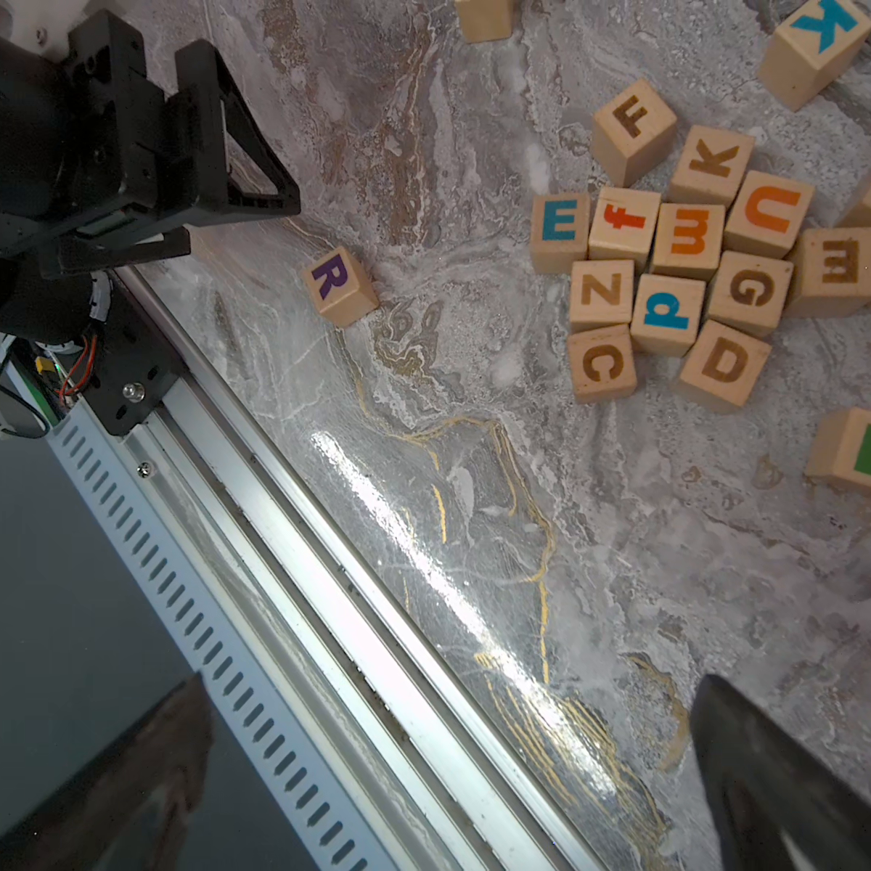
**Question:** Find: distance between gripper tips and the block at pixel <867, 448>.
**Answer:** 8.6 in

